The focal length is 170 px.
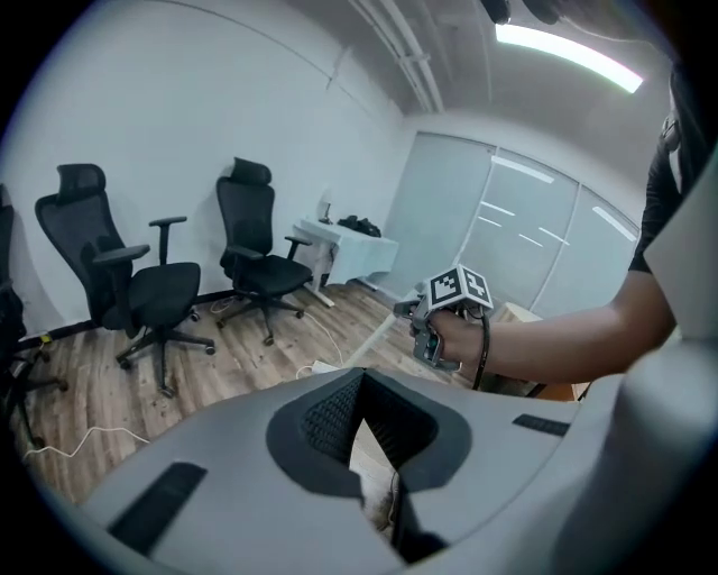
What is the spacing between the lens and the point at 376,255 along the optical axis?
188.3 cm

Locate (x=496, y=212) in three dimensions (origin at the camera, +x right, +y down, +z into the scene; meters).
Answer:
(1.554, -0.834, 1.544)

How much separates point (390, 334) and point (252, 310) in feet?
4.236

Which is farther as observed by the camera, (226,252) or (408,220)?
(408,220)

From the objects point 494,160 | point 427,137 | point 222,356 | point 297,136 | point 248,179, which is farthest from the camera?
point 427,137

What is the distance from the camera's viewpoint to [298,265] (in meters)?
1.309

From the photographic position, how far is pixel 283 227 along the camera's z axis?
4.769ft

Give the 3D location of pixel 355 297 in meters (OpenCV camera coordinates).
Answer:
(-0.062, 0.140, 2.107)

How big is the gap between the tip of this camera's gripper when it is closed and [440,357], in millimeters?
194

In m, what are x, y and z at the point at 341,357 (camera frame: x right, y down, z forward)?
(-0.135, 0.528, 1.187)

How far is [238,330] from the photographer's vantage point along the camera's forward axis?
1061 millimetres

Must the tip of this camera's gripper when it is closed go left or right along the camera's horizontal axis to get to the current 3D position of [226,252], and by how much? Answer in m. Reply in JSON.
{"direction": "left", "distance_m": 0.856}

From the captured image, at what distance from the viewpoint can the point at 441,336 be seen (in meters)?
0.250

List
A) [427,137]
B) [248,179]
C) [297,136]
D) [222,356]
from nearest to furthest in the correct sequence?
[222,356] → [248,179] → [297,136] → [427,137]

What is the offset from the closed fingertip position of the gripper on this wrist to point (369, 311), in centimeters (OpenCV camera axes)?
(10.0, 23.8, 178.4)

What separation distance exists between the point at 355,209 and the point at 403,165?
92.8 cm

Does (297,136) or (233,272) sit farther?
(297,136)

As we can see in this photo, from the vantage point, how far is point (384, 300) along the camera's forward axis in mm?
2273

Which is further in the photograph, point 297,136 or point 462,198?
point 462,198

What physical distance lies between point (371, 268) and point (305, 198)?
1.031m

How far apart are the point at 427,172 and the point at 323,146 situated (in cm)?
134.8

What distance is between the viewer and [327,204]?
5.452ft

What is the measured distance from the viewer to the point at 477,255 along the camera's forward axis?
175.9 centimetres

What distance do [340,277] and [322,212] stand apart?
0.779 m

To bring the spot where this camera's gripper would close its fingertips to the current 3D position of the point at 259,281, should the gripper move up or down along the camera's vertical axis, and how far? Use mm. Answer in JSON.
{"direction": "up", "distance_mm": 80}

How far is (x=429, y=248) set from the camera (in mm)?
2068

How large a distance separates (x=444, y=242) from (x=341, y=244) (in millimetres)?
1370
